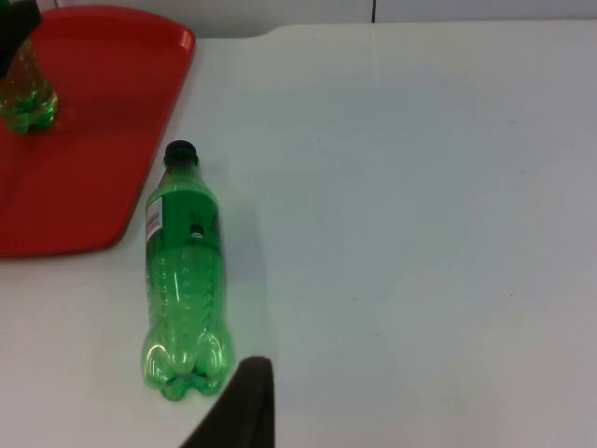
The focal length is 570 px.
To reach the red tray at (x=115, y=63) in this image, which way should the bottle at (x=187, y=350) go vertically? up
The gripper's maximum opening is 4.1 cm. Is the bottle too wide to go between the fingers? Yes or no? yes
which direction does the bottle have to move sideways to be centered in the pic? right
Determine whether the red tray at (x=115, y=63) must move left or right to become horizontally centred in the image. right
